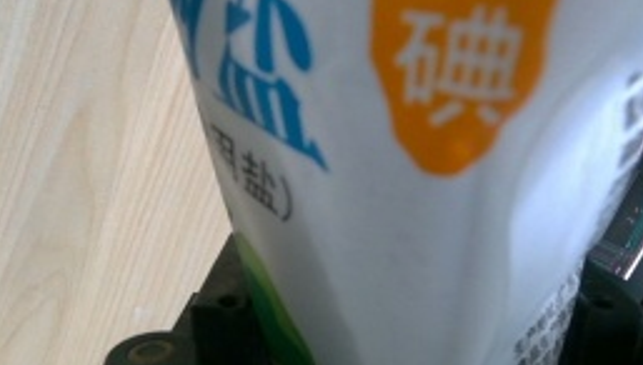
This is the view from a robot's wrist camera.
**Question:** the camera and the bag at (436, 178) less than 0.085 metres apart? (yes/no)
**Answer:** Yes

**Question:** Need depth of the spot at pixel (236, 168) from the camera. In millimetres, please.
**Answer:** Somewhere near 63 millimetres.

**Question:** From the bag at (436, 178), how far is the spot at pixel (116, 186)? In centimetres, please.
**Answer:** About 22.1 centimetres, straight-line.

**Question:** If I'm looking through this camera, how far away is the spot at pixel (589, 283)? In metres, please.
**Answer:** Roughly 0.080 metres from the viewpoint.

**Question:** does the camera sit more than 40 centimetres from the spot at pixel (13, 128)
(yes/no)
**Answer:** No

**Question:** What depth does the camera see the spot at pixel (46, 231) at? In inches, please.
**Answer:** Roughly 8.7 inches.

